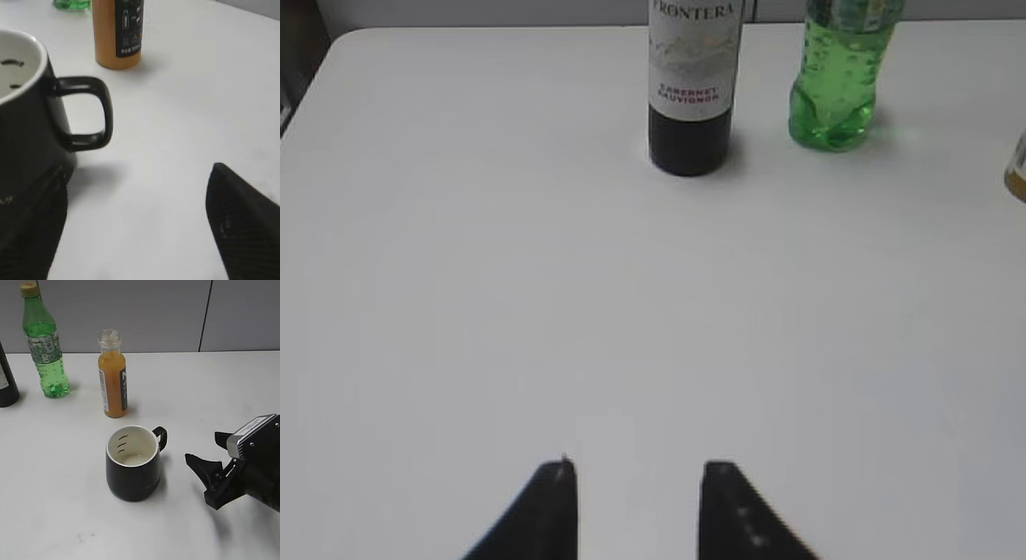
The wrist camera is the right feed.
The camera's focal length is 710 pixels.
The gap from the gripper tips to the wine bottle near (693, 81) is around 17.1 in.
